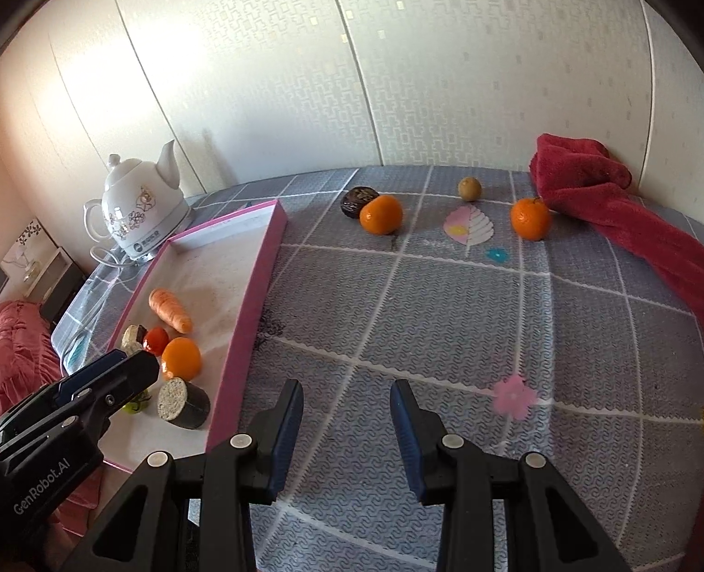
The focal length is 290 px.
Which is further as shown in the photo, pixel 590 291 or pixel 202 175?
pixel 202 175

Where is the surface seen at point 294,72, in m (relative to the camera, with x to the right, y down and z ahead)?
(-0.075, -0.295, 0.304)

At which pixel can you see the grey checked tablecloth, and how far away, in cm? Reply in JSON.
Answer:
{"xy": [445, 335], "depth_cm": 17.9}

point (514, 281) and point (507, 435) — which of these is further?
point (514, 281)

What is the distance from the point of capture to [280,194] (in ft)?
1.284

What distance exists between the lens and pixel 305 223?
0.313m

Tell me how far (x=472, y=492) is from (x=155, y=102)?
669 mm

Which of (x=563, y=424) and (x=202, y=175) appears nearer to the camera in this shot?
(x=563, y=424)

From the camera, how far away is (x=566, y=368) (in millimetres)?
137

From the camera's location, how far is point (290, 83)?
12.57 inches

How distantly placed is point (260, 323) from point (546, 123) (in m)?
0.390

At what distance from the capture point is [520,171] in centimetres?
30.9

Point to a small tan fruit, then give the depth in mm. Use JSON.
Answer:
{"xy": [469, 189], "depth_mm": 262}

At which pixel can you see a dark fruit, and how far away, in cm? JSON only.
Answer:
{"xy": [357, 200], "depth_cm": 28.1}

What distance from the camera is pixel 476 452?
0.067 m

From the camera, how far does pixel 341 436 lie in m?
0.149

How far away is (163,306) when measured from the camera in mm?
242

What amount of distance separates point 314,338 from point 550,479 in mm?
174

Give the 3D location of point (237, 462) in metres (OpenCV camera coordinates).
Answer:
(-0.031, 0.047, 0.062)

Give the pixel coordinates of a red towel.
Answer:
[631, 219]

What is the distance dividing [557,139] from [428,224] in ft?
0.644
